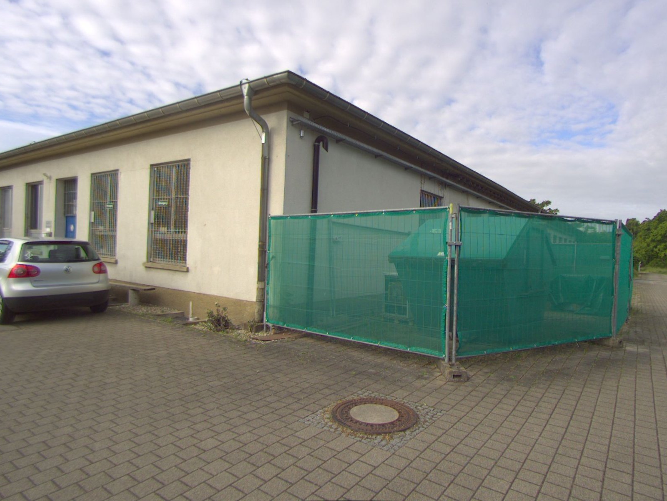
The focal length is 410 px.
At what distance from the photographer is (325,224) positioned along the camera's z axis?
8.24m

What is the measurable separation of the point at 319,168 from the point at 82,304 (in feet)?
18.8

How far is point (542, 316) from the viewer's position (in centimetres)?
572

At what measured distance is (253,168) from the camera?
25.2 feet

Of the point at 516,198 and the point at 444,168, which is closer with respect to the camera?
the point at 444,168

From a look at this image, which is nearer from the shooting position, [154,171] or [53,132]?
[154,171]

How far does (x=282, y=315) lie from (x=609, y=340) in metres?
5.44

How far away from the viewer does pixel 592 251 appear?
621cm

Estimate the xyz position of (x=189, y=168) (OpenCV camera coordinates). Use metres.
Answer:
(-3.02, -1.65, 8.82)

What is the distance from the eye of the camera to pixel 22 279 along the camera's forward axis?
7.21 metres

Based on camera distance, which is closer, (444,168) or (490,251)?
(490,251)

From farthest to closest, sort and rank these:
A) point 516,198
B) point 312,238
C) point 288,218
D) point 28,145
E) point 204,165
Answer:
1. point 516,198
2. point 28,145
3. point 204,165
4. point 288,218
5. point 312,238

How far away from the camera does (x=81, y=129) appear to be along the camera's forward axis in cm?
1081

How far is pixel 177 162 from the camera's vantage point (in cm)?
922

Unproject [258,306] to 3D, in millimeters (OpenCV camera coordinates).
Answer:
(-1328, 955, 7388)

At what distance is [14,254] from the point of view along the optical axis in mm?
7319

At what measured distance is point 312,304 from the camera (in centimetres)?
779

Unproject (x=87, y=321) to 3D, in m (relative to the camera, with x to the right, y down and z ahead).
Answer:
(-4.32, 1.19, 7.43)

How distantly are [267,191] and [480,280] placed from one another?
3993 millimetres

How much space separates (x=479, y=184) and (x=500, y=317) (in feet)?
34.5

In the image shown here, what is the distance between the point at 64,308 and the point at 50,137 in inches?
243

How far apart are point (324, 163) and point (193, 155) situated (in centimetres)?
287

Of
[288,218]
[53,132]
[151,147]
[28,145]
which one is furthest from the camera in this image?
[28,145]
